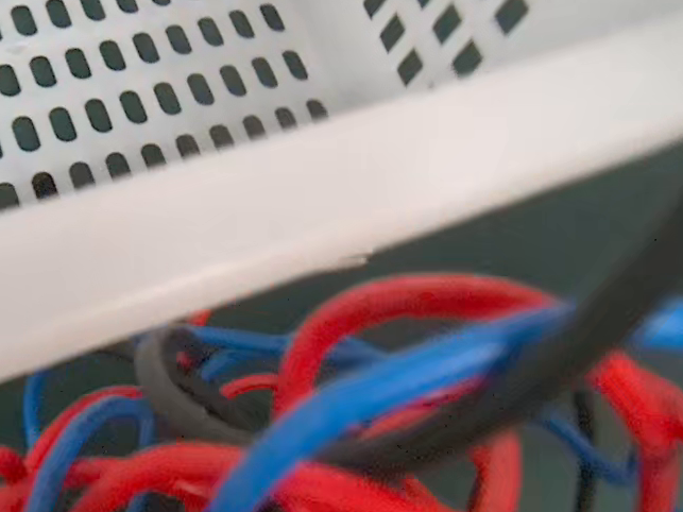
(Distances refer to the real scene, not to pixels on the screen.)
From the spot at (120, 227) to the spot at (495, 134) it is 4.1 centimeters.
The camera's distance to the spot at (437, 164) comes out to 7.8 centimeters.
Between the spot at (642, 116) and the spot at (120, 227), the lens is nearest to the spot at (120, 227).
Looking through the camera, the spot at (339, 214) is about 7.1 centimeters away.
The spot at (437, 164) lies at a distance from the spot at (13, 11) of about 15.5 centimeters.
